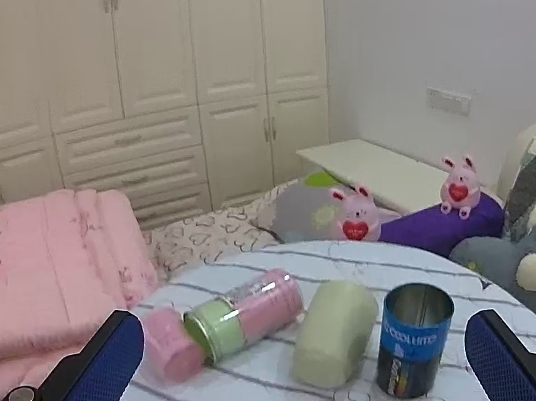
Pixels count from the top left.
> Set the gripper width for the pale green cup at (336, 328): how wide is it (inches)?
2.8 inches wide.
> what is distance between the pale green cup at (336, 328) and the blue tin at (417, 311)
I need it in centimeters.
Around 8.2 centimeters, point to point.
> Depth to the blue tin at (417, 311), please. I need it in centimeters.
The camera is 35.4 centimeters from the blue tin at (417, 311).
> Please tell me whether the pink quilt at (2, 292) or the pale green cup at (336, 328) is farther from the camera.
The pink quilt.
